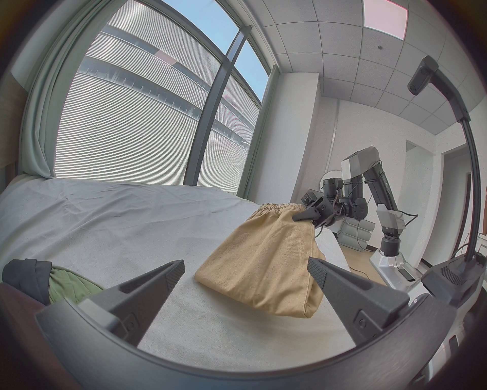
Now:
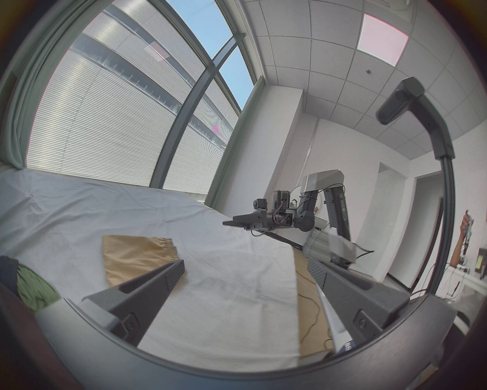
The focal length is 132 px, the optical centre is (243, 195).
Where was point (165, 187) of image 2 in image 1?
[199, 185]
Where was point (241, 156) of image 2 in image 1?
[267, 148]
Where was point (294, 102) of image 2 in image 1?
[312, 86]
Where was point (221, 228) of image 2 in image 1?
hidden
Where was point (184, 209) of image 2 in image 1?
[223, 202]
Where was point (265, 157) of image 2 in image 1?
[292, 145]
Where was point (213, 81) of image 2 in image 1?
[230, 76]
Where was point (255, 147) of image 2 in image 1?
[281, 137]
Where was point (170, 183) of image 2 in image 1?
[202, 184]
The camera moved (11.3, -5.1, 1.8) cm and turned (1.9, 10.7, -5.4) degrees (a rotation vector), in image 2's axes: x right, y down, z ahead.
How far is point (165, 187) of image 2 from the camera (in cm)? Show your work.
In image 1: (199, 185)
Lens distortion: too large to triangulate
Depth by eye ≈ 142.8 cm
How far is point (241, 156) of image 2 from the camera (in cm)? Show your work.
In image 1: (267, 148)
Lens distortion: small
Corrected for the turn = (267, 148) rotated by (-1.9, -10.7, 5.4) degrees = (246, 155)
Shift in x = 246 - 241 = 5 px, too small to triangulate
Depth by eye ≈ 223.2 cm
